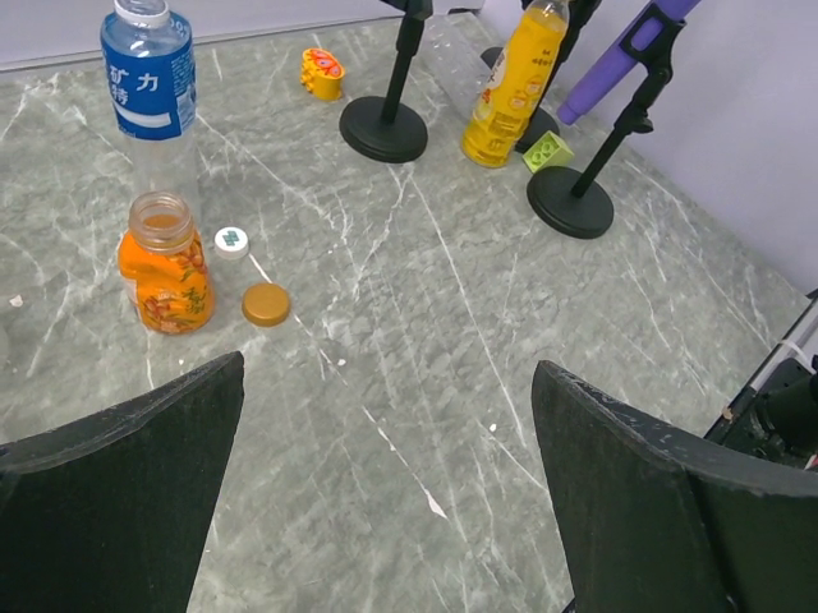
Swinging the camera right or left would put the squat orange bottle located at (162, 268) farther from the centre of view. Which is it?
right
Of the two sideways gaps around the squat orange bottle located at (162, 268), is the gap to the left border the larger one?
no
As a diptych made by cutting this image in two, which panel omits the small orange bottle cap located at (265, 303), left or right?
right
